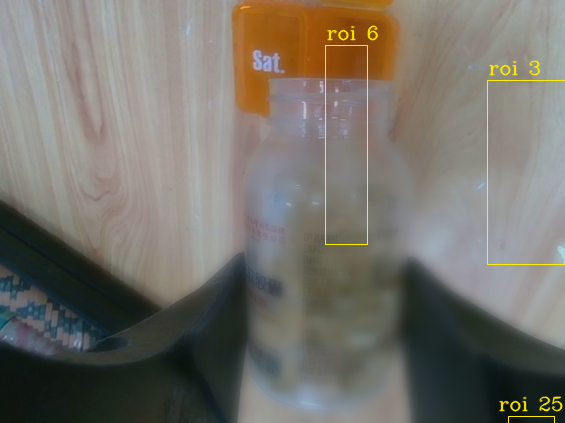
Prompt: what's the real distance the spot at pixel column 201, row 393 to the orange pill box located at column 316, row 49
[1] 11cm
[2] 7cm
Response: 1

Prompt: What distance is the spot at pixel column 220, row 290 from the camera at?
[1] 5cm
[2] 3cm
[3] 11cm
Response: 3

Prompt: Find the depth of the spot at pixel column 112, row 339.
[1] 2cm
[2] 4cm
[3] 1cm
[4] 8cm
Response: 4

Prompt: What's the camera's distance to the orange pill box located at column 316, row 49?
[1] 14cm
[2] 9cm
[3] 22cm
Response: 1

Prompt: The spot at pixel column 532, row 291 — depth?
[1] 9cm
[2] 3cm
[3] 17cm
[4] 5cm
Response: 3

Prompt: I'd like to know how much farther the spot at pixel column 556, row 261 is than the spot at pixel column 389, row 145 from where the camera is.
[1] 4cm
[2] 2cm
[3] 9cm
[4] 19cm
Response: 1

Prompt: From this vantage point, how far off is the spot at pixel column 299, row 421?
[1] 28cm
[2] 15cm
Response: 1

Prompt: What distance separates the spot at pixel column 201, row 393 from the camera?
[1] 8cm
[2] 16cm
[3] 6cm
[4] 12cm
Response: 1

